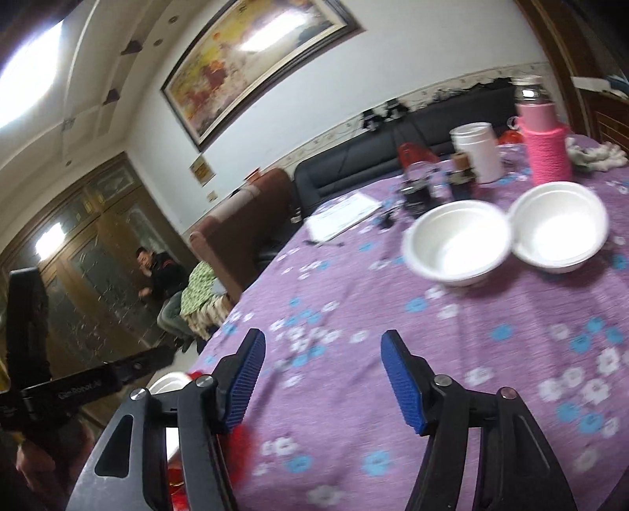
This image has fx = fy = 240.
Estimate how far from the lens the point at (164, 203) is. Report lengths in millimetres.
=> 2797 millimetres
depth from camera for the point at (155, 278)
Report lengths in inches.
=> 82.0 inches
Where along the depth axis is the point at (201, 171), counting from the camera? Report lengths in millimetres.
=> 2229 millimetres
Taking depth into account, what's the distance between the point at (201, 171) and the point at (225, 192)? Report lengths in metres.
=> 0.394 metres
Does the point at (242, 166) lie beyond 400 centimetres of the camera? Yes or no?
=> no
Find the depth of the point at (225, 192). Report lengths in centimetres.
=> 231.5 centimetres
